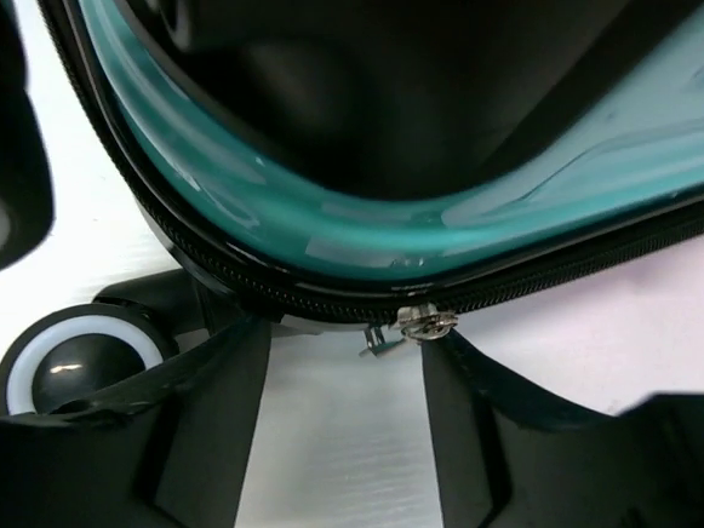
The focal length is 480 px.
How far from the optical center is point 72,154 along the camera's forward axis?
0.22 meters

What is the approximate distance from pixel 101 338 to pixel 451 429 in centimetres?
12.0

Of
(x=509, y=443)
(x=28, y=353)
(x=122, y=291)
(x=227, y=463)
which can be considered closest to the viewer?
(x=509, y=443)

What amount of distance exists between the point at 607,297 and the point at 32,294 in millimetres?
298

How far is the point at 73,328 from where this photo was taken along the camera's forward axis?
15.7 centimetres

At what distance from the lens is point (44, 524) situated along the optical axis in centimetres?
5.3

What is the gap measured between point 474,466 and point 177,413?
5.1 centimetres

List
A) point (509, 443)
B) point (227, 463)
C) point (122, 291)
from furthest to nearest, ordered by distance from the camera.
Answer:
point (122, 291)
point (227, 463)
point (509, 443)

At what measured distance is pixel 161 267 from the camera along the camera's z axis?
21.9 cm

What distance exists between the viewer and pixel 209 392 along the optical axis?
96 mm

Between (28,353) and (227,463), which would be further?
(28,353)

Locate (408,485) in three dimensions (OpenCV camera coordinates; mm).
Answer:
(27, 103, 218)

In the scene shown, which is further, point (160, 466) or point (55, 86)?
point (55, 86)

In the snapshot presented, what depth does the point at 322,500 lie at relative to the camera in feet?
0.68

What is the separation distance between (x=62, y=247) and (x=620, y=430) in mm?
227

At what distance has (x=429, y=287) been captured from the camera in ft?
0.43

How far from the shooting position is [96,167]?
0.22 meters

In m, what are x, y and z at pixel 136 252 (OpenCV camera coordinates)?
(-0.098, -0.005, 0.217)

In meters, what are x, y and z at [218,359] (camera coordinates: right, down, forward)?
(-0.029, 0.021, 0.104)

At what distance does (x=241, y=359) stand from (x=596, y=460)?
9.2 centimetres

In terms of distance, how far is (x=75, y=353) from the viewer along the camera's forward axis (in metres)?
0.15

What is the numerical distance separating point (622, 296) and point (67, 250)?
298 mm

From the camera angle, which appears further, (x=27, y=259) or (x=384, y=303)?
(x=27, y=259)
